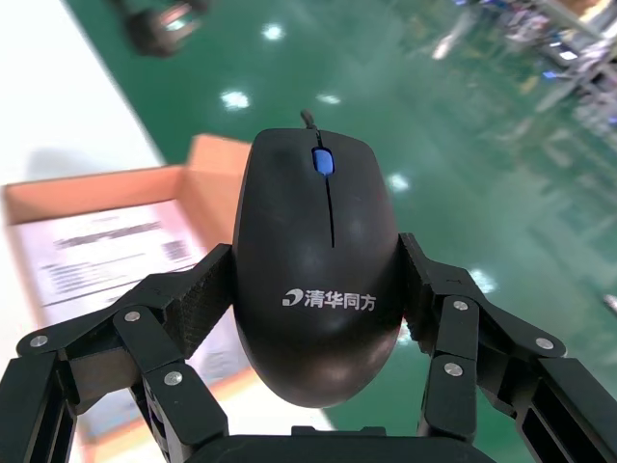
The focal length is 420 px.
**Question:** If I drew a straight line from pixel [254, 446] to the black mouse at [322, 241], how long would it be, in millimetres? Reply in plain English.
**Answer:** In the real scene, pixel [254, 446] and the black mouse at [322, 241] are separated by 71 mm, point to point.

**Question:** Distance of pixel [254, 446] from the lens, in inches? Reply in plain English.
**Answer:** From where the picture was taken, pixel [254, 446] is about 2.7 in away.

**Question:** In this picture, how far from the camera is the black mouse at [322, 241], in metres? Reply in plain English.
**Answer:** The black mouse at [322, 241] appears at a camera distance of 0.129 m.

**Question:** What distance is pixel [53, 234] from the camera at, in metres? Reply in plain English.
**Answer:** In camera coordinates, pixel [53, 234] has a depth of 0.379 m.

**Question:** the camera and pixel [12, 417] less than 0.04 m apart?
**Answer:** no

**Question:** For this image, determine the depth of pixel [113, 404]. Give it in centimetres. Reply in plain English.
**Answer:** Pixel [113, 404] is at a depth of 31.3 cm.

